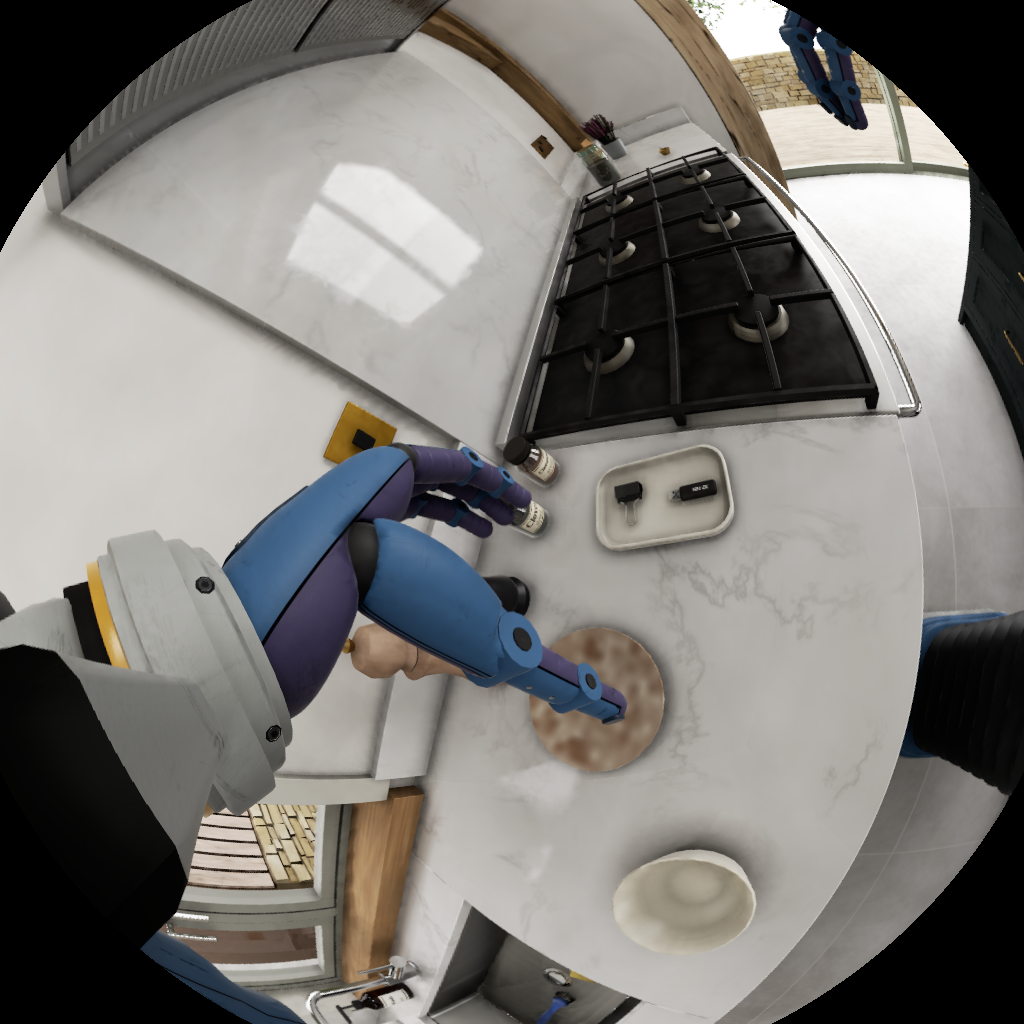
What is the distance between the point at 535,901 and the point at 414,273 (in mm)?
966

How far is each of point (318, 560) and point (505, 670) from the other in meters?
0.06

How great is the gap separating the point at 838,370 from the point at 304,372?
26.98 inches

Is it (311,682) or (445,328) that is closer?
(311,682)

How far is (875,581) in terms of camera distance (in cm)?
19.1

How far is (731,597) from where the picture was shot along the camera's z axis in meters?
0.29

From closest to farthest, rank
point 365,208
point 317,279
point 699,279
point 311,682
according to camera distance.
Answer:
point 311,682, point 317,279, point 365,208, point 699,279

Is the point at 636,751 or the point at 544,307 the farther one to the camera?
the point at 544,307

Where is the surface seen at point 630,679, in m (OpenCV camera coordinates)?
(0.128, 0.180, 0.328)

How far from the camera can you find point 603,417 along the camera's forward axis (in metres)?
0.46

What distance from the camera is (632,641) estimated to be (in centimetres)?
33.3

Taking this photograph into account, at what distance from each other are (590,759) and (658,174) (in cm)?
149.9

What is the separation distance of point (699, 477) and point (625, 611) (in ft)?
0.58

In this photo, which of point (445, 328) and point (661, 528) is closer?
point (661, 528)

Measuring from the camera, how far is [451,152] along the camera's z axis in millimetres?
497

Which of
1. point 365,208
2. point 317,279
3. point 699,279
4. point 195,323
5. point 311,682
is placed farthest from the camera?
point 699,279

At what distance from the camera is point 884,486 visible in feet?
0.67

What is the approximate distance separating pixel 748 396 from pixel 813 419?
0.284ft

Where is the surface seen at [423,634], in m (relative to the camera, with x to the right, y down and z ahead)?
(-0.024, 0.033, 0.087)

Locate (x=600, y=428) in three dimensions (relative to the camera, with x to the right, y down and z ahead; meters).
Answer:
(0.134, -0.126, 0.502)

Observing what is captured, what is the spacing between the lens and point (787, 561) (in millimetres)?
266

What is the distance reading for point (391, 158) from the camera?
0.39 metres

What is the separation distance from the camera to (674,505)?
1.216 feet
